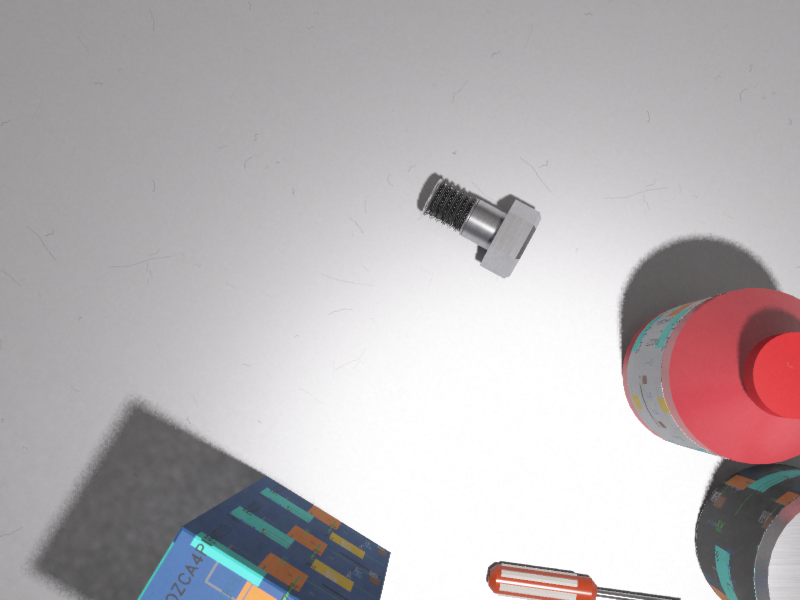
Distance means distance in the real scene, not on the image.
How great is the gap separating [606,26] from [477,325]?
161 mm

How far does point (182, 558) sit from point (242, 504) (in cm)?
9.3

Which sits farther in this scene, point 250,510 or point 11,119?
point 11,119

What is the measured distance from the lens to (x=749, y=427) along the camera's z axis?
436mm

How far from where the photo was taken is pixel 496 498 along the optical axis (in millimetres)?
567

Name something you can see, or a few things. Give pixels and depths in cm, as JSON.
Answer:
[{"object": "screwdriver", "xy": [549, 585], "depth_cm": 55.0}, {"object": "bolt", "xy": [486, 226], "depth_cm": 55.1}]

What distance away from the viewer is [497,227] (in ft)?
1.806

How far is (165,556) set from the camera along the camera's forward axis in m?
0.375

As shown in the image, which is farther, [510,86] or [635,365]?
[510,86]

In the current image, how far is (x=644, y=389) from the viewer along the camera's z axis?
20.19 inches

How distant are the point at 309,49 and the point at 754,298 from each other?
0.839ft

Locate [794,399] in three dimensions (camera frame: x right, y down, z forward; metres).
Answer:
(0.136, 0.034, 0.407)

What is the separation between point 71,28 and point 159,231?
112 mm

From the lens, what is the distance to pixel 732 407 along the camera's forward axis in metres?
0.434

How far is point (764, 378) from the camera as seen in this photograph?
1.338ft

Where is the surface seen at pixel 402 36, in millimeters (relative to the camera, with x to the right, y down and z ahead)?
(1, -130, 583)

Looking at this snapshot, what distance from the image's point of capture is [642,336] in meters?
0.543

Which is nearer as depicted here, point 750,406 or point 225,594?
point 225,594
